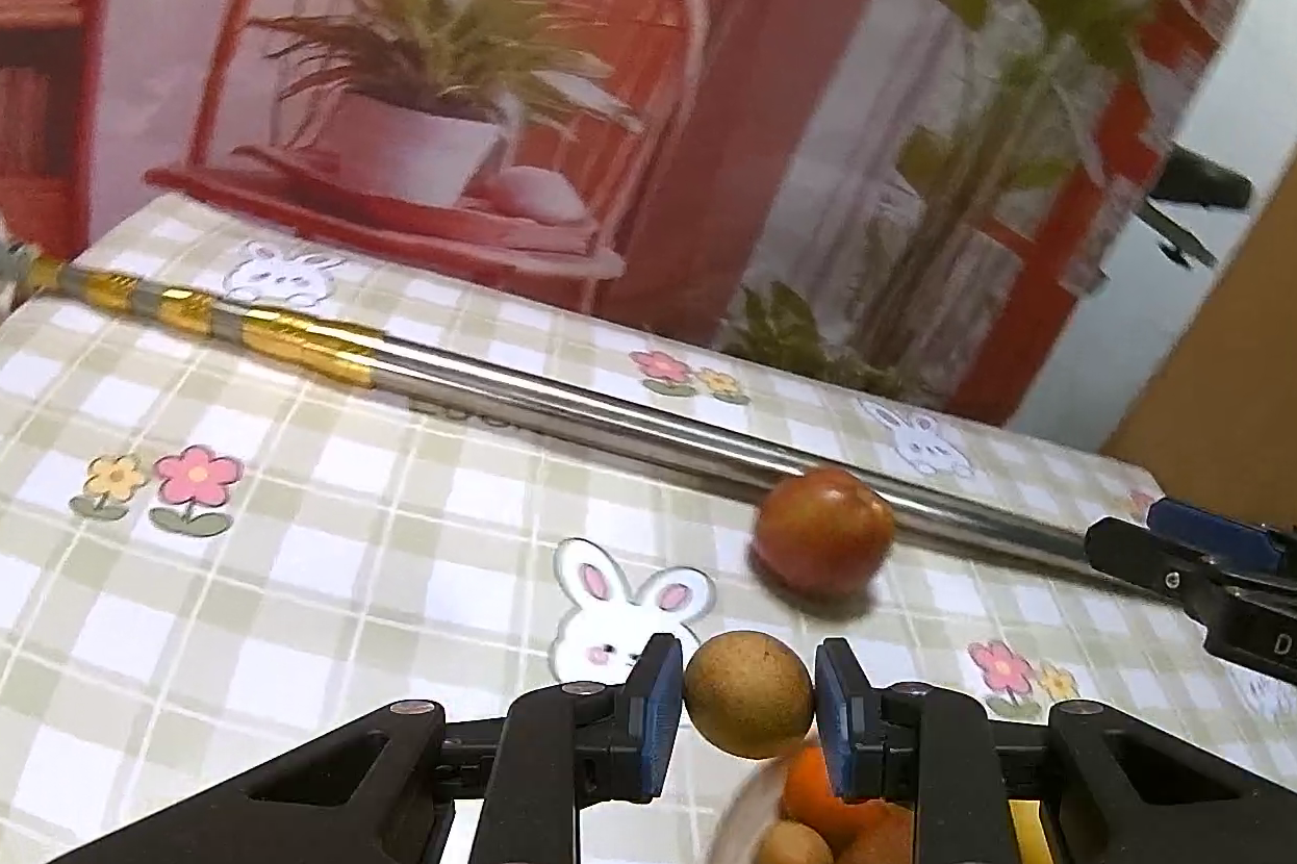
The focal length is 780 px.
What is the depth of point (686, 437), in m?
0.406
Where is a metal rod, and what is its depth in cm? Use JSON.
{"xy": [351, 354], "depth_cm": 35.3}
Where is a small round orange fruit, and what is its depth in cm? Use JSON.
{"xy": [790, 847], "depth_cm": 23.7}
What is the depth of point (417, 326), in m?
0.430
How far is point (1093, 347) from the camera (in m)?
1.115
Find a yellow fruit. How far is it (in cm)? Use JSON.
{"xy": [744, 678], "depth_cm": 14.9}
